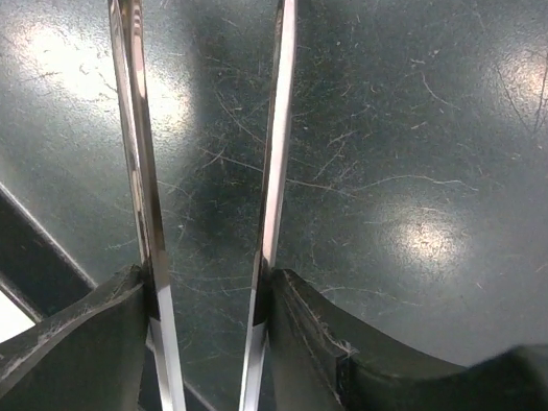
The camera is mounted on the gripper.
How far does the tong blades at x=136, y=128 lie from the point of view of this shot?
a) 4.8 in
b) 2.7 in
a
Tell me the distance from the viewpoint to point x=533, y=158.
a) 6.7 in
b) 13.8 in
a
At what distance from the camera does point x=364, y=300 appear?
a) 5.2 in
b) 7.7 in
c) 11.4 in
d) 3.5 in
b
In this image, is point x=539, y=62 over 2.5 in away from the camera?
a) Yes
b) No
a
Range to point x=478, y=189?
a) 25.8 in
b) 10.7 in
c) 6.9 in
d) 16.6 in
c
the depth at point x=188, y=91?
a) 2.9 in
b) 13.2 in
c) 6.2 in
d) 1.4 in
c
